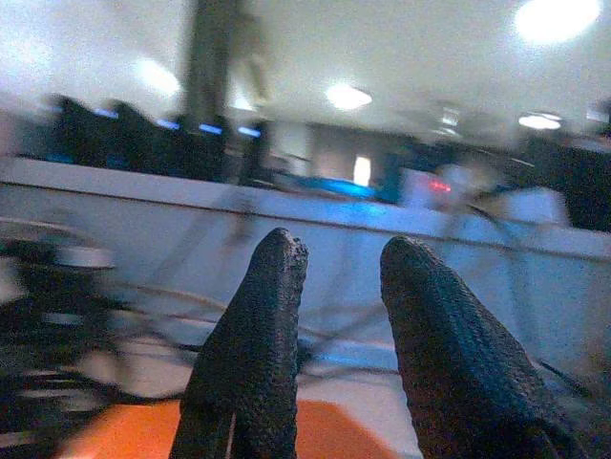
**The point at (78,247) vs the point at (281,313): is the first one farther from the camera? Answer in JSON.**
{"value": true}

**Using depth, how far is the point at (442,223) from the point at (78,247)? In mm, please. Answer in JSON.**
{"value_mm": 492}

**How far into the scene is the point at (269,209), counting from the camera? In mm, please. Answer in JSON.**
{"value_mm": 510}

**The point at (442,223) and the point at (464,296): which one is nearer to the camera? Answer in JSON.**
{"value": "point at (464,296)"}

